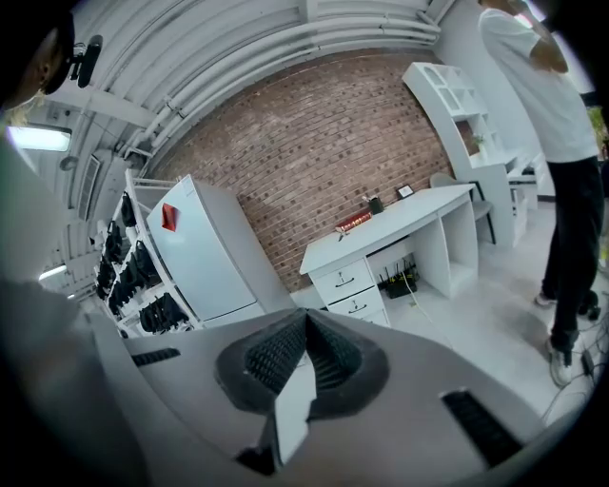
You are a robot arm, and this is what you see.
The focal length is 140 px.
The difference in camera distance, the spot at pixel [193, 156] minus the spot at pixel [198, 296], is 41 cm.
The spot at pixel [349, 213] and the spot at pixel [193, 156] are 172 cm apart.
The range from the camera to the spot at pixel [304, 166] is 116 cm.
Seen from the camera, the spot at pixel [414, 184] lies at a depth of 111 cm.
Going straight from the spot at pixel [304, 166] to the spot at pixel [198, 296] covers 126 cm.
